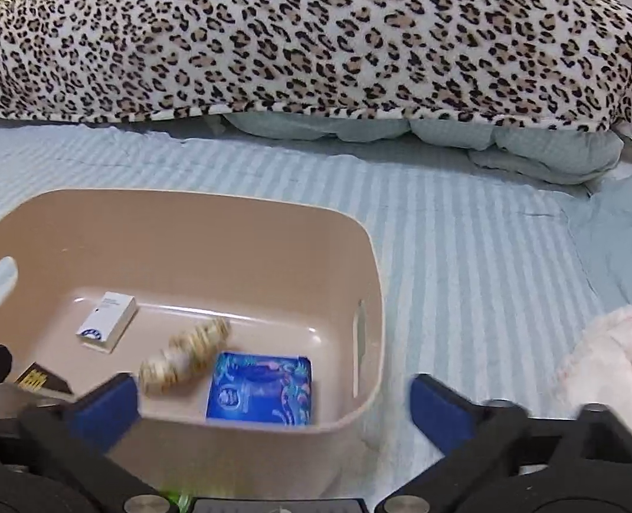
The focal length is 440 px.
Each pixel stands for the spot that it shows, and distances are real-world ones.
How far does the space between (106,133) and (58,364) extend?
0.494 metres

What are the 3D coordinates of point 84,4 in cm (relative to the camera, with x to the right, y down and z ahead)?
(-41.7, -48.0, 64.0)

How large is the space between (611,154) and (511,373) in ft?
1.701

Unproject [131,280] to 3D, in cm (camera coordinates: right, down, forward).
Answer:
(-17.2, 2.2, 38.7)

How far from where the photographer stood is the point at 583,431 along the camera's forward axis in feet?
0.249

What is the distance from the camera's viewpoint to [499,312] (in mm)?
421

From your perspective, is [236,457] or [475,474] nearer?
[475,474]

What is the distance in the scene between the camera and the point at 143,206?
13.78 inches

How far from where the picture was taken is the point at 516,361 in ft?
1.210

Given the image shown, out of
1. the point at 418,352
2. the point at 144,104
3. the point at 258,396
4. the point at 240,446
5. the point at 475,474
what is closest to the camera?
the point at 475,474

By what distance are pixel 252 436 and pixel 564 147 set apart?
0.655 m

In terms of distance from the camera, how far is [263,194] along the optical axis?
1.861 feet

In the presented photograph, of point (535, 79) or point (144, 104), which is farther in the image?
point (144, 104)

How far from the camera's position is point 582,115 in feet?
1.797

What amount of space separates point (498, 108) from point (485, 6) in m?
0.156

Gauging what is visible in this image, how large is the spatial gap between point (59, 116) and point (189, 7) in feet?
1.104

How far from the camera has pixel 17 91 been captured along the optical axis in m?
0.681

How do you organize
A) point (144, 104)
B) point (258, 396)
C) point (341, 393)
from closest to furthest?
point (258, 396) < point (341, 393) < point (144, 104)

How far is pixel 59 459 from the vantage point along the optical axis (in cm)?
6.2

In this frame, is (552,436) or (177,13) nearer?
(552,436)

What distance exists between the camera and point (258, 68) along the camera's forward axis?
614mm

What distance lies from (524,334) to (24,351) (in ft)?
1.549

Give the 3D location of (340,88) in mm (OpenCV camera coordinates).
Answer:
(39, -247, 617)
